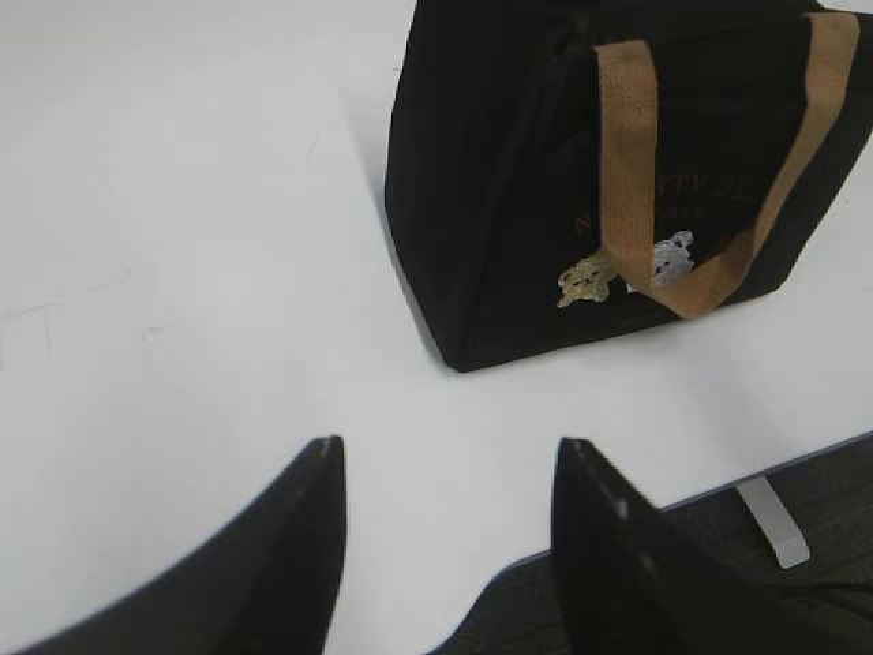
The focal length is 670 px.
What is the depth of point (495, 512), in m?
0.356
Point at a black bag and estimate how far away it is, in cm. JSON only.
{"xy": [519, 205], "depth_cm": 32.0}
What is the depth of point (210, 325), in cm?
41.8
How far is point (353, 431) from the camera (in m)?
0.379
